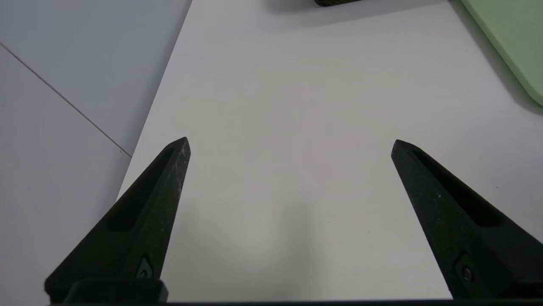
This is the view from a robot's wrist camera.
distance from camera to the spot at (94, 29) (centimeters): 31.0
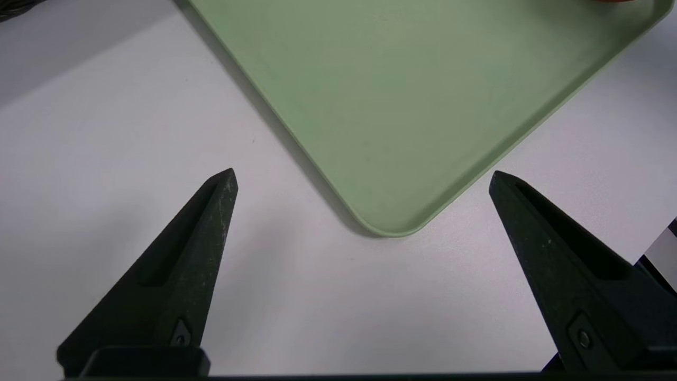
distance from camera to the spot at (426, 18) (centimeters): 27.5
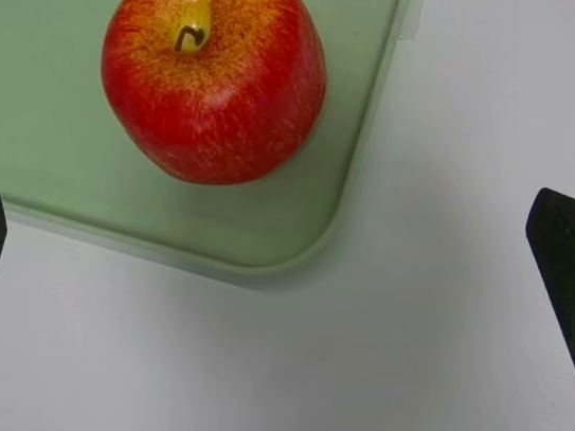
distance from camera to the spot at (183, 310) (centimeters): 27.2
